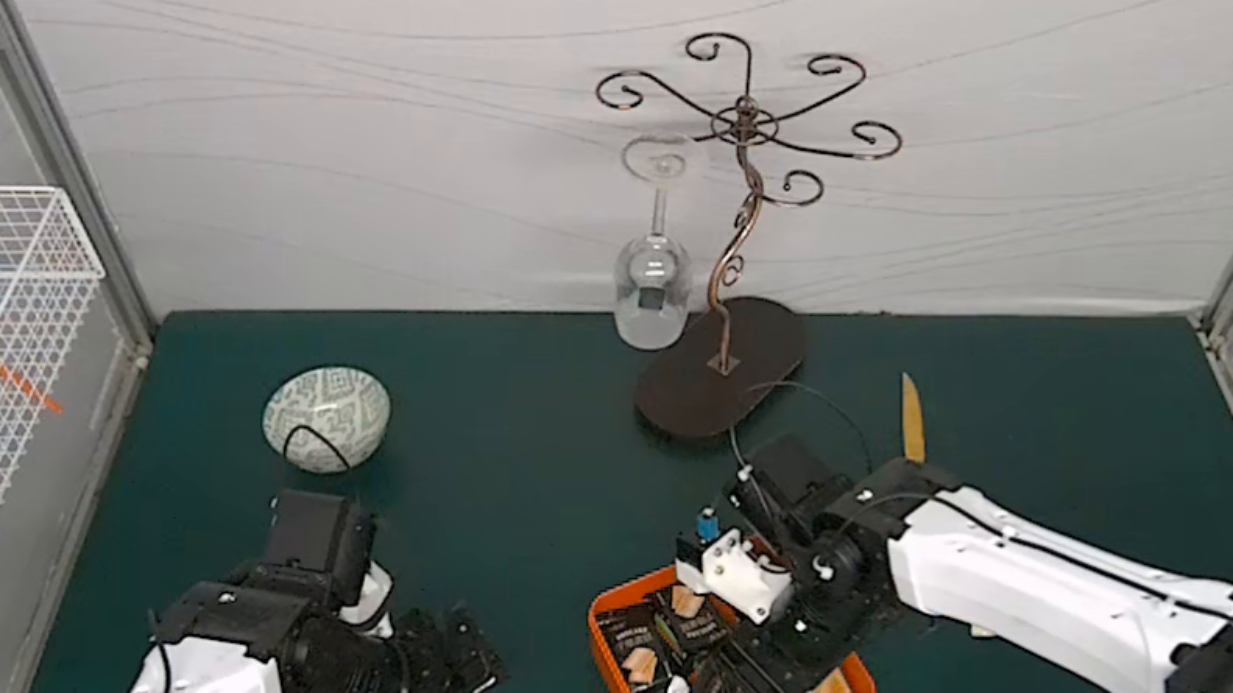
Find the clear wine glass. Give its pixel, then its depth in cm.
(650, 285), 97.3 cm
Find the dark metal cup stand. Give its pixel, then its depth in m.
(733, 352), 1.166 m
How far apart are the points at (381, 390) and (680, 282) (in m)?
0.335
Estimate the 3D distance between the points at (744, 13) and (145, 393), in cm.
71.6
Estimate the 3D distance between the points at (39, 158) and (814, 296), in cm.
78.2
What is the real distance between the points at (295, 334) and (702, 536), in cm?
62.1
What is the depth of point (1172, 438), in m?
1.133
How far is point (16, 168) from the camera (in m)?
1.052
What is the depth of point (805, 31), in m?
1.016
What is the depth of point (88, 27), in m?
0.991
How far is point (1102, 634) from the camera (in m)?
0.541
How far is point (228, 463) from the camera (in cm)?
107.3
